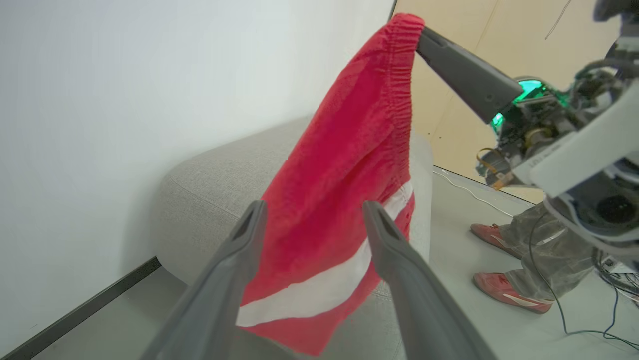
**Question:** Is pixel (x=86, y=195) less than 100cm out from the lens? Reply YES or NO.
**Answer:** YES.

**Question:** Say which is more distant from the camera: pixel (x=138, y=240) or pixel (x=177, y=44).
**Answer:** pixel (x=138, y=240)

**Question:** is pixel (x=78, y=138) closer than 20cm to the camera
Reply YES or NO.
**Answer:** NO.

**Question:** Looking at this photo, what's the depth of pixel (x=486, y=34)? I need it in centimeters. Just the number.
**Answer:** 145.0

